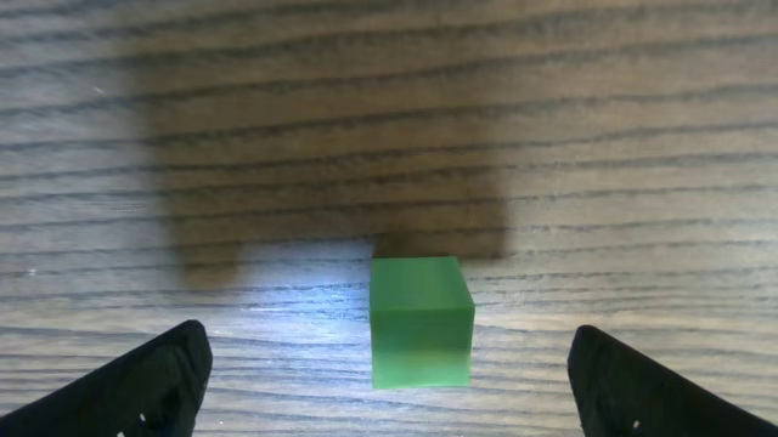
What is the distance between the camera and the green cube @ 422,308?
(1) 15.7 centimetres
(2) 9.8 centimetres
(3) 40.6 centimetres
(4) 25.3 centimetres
(2) 9.8 centimetres

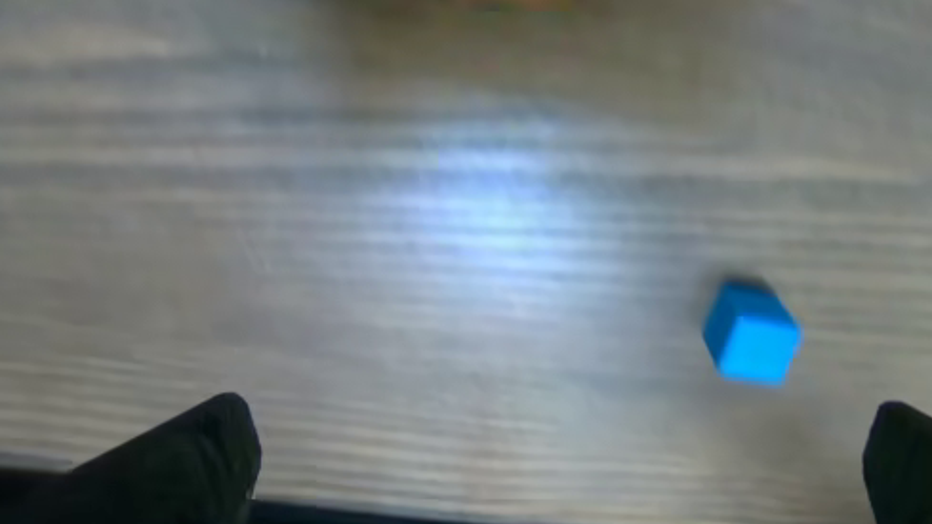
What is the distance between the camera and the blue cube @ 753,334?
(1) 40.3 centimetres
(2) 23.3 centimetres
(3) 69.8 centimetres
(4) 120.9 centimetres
(2) 23.3 centimetres

